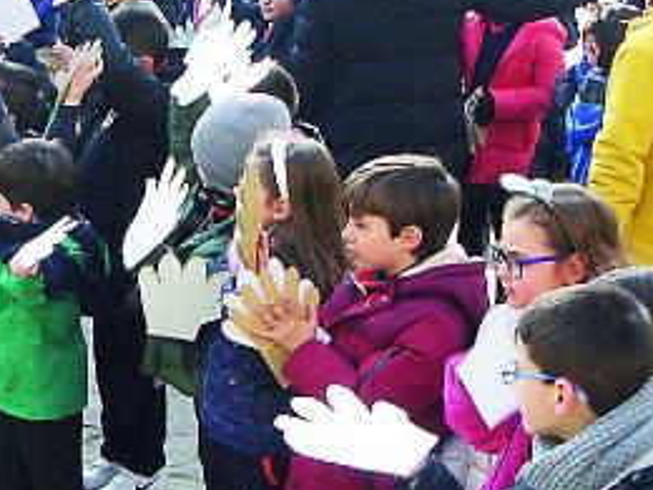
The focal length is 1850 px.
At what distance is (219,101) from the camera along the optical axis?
4.82 meters

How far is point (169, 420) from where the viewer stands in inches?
281

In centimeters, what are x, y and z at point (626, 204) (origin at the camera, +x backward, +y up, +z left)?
(-530, 11, -83)

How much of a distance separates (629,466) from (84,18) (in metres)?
3.07

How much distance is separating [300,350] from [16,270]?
55.7 inches

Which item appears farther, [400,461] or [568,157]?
[568,157]

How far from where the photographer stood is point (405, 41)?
5972 mm

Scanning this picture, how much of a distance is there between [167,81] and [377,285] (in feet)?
7.66

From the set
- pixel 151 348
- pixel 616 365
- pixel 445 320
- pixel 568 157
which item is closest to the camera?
pixel 616 365

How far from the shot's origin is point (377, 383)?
3910 mm

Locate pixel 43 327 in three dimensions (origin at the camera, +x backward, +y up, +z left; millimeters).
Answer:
(-5118, -231, 788)

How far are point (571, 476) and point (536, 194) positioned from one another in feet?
2.90

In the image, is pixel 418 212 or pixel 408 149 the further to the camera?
pixel 408 149

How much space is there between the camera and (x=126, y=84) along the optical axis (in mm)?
5638

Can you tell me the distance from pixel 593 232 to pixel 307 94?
2.29 metres

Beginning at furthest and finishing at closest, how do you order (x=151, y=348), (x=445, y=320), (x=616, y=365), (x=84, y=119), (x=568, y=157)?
(x=568, y=157) → (x=84, y=119) → (x=151, y=348) → (x=445, y=320) → (x=616, y=365)

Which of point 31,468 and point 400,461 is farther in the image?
point 31,468

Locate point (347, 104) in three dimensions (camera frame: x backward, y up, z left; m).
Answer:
(-6.01, 0.45, -0.07)

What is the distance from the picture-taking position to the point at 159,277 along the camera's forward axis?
4.49 metres

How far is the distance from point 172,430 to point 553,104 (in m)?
1.98

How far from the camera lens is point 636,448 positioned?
3128mm

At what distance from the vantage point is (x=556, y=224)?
378cm

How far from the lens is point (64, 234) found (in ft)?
16.5
